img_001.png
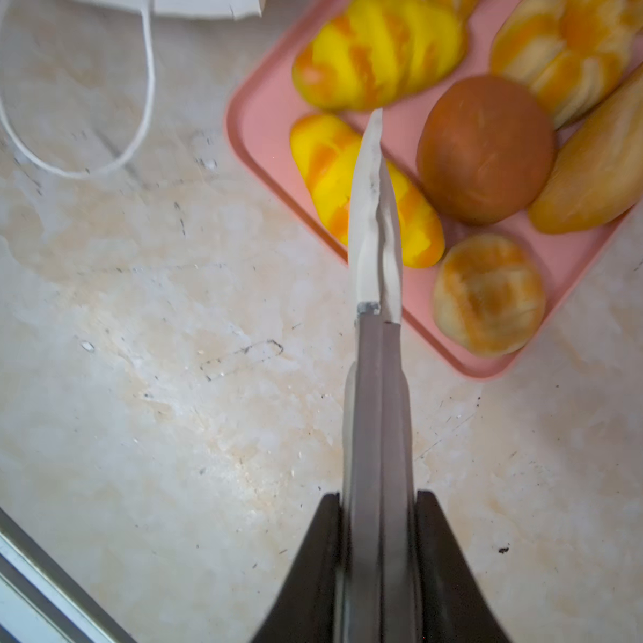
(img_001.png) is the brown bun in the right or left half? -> right
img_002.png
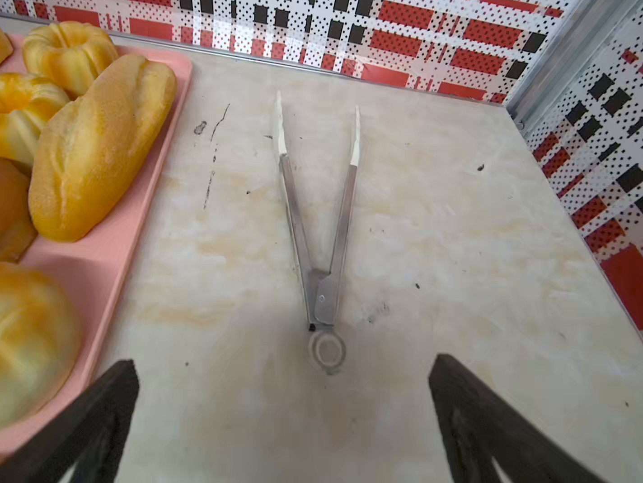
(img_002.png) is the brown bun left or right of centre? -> left
